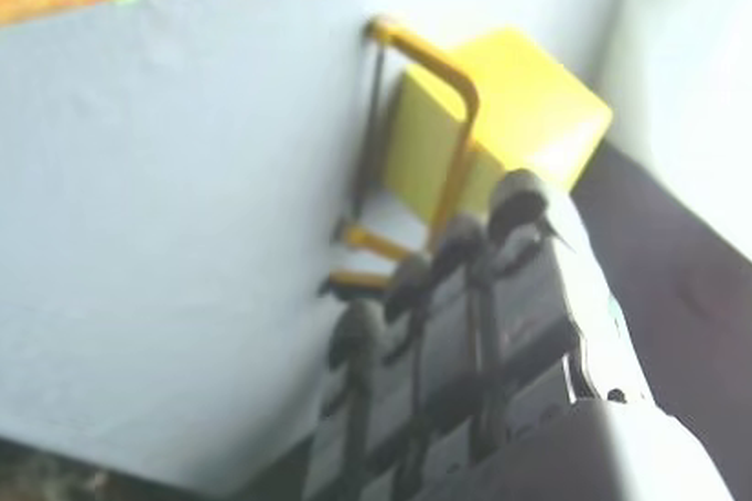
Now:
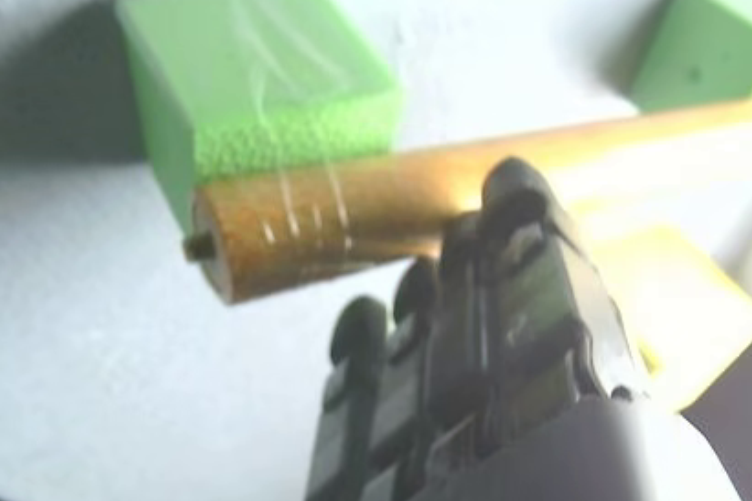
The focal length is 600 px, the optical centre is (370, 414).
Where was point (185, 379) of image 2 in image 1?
[5, 228]
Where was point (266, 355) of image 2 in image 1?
[93, 195]
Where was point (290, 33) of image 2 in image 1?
out of view
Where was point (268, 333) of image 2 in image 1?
[87, 166]
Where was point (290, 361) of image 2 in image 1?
[123, 200]
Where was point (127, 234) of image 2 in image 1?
out of view
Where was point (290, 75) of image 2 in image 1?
out of view
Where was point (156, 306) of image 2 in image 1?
out of view
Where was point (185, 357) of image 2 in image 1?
out of view
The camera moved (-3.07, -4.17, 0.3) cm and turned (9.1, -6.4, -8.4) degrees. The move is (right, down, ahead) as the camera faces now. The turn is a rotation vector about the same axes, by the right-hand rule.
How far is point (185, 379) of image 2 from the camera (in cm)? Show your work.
Match in image 1: (5, 228)
Lens distortion: small
Corrected for the turn = (5, 228) rotated by (-9.1, 6.4, 8.4) degrees = (124, 294)
Shift in y = 294 - 379 = -85 px
Pixels from centre = 294 - 414 = -120 px
Depth = (focal length · move down - pixels from centre · move ahead) / shift = (600 · (-4.17) - (-120) · 0.3) / (-85) = (-2502 - (-36)) / (-85) = -2466 / (-85) = 29.0 cm
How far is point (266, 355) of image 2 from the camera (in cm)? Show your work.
Match in image 1: (93, 195)
Lens distortion: small
Corrected for the turn = (93, 195) rotated by (-9.1, 6.4, 8.4) degrees = (206, 274)
Shift in y = 274 - 355 = -81 px
Pixels from centre = 274 - 414 = -140 px
Depth = (focal length · move down - pixels from centre · move ahead) / shift = (600 · (-4.17) - (-140) · 0.3) / (-81) = (-2502 - (-42)) / (-81) = -2460 / (-81) = 30.4 cm
